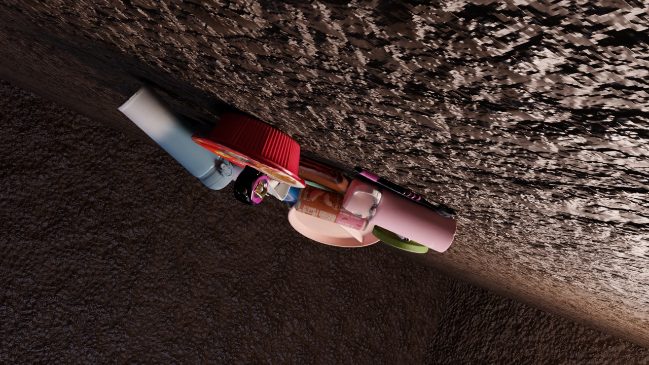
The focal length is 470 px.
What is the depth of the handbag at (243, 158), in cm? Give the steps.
Edge pixels: (192, 140), (298, 177)
Real size across the line of sight ≈ 22.7 cm
Size in pixels = √((298 − 192)² + (177 − 140)²) = 112 px
Distance from the camera = focal length × real size ÷ size in pixels = 470 × 22.7 ÷ 112 = 95.3 cm
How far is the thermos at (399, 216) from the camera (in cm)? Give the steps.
Edge pixels: (346, 192), (454, 238)
Real size across the line of sight ≈ 20.5 cm
Size in pixels = √((454 − 346)² + (238 − 192)²) = 117 px
Distance from the camera = focal length × real size ÷ size in pixels = 470 × 20.5 ÷ 117 = 82.4 cm
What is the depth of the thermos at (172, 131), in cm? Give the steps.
Edge pixels: (131, 96), (229, 182)
Real size across the line of sight ≈ 22.7 cm
Size in pixels = √((229 − 131)² + (182 − 96)²) = 130 px
Distance from the camera = focal length × real size ÷ size in pixels = 470 × 22.7 ÷ 130 = 82.1 cm
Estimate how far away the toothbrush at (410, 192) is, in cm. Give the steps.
Edge pixels: (354, 168), (456, 216)
Real size across the line of sight ≈ 17.7 cm
Size in pixels = √((456 − 354)² + (216 − 168)²) = 113 px
Distance from the camera = focal length × real size ÷ size in pixels = 470 × 17.7 ÷ 113 = 73.6 cm
